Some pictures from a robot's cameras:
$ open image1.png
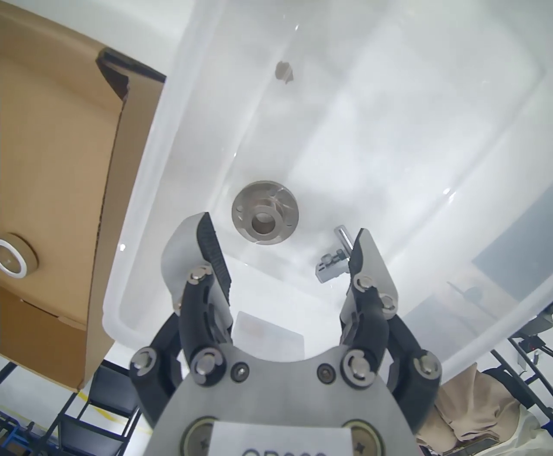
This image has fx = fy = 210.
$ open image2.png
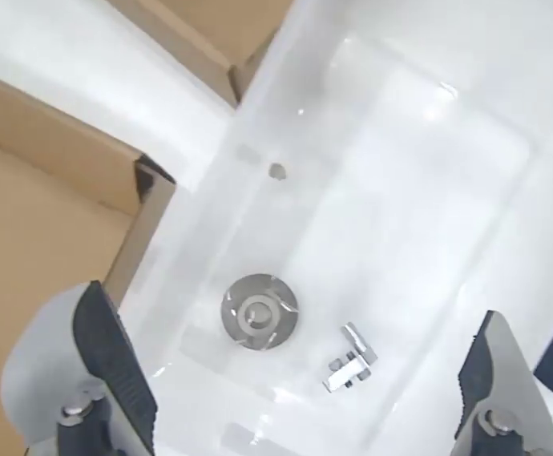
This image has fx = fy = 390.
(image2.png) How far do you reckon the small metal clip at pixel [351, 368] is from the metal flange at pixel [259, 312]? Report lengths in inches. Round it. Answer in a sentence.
My estimate is 3 in.

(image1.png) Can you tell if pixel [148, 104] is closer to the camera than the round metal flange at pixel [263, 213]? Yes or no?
Yes

